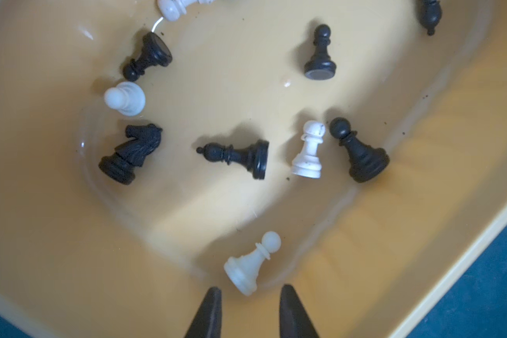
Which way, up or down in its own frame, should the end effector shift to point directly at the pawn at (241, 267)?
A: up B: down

B: down

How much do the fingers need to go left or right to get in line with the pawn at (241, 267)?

Left 0.004m

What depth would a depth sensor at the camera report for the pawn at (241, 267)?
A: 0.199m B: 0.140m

B: 0.140m

